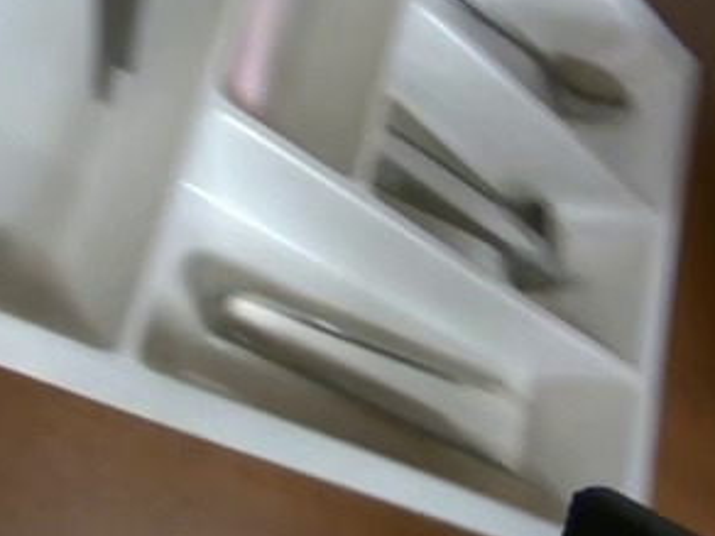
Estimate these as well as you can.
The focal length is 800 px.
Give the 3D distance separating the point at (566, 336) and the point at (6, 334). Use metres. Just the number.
0.303
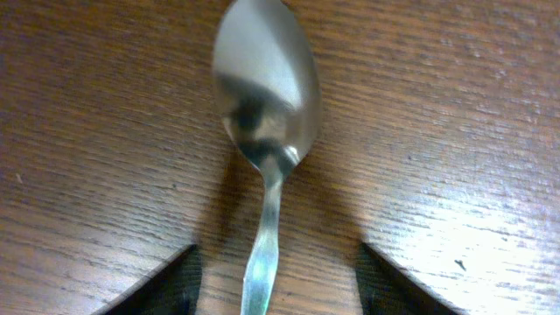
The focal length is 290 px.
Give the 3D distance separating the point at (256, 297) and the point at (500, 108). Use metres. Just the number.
0.096
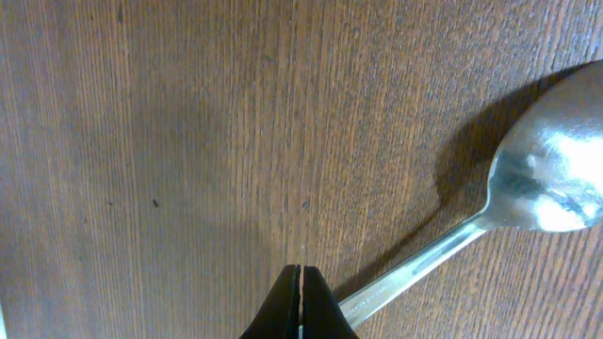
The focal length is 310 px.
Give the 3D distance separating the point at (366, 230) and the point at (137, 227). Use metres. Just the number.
0.131
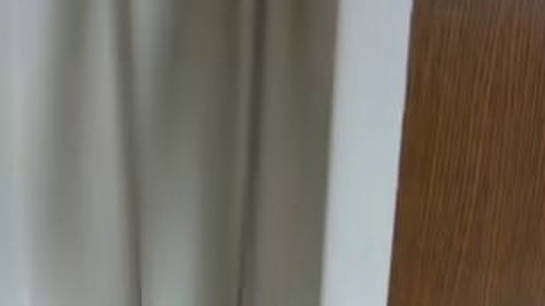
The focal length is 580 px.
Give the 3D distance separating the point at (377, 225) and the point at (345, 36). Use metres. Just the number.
0.042
